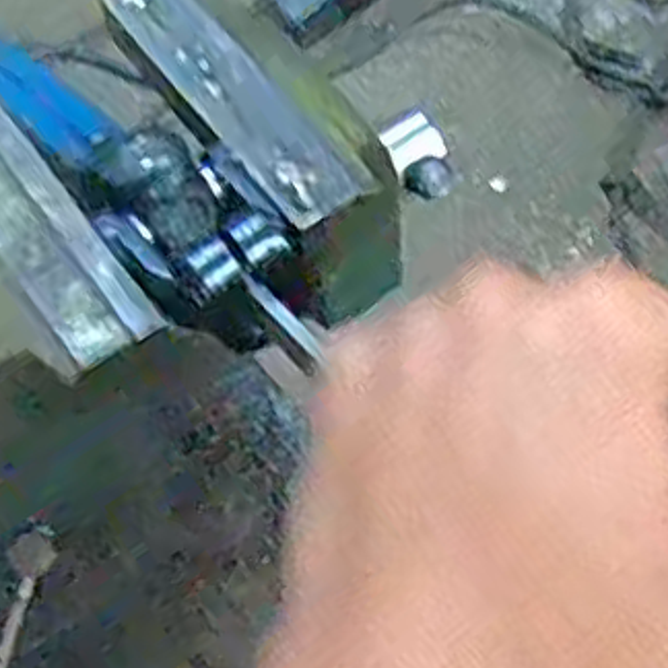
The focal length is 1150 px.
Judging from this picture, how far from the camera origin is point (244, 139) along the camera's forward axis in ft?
1.063

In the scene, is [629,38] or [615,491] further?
[629,38]

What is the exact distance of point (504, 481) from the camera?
0.200m

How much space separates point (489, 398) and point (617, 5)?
32.91 inches

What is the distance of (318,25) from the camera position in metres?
0.913

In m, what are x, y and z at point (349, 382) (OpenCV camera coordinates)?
(0.003, 0.010, 0.242)

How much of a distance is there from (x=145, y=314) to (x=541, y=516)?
142mm

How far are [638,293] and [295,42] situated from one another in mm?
726

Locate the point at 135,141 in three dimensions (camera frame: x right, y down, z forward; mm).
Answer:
(-53, -52, 317)

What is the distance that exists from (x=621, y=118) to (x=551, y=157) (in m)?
0.069

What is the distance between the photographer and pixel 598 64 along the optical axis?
94.2 centimetres

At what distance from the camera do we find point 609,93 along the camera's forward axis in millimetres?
931

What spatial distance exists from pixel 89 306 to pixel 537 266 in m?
0.623

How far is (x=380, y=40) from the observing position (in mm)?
928

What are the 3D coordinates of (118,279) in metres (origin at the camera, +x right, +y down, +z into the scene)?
(-0.056, -0.014, 0.307)

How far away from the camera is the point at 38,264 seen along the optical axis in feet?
1.023

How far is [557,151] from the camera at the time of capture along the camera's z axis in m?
0.915

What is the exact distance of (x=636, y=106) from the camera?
0.928 metres

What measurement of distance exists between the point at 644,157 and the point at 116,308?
2.266ft
